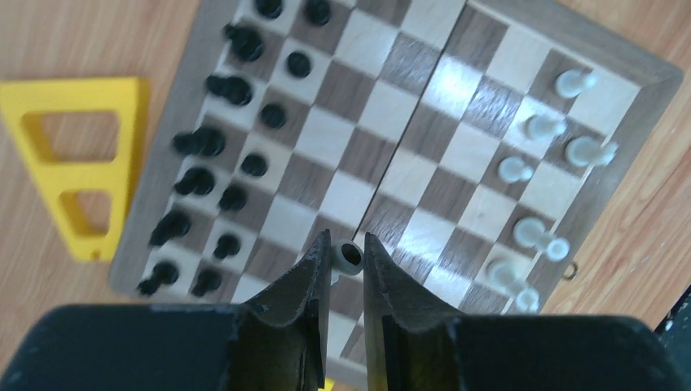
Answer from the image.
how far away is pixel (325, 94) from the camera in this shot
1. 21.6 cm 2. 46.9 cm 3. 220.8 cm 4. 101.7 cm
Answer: 1
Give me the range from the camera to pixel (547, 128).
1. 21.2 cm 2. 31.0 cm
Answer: 1
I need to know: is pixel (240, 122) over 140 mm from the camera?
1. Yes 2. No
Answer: 1
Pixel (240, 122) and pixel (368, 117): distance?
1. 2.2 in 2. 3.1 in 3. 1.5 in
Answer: 2
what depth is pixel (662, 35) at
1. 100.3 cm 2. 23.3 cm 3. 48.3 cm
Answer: 2
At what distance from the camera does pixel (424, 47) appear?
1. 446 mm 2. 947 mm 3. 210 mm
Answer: 3
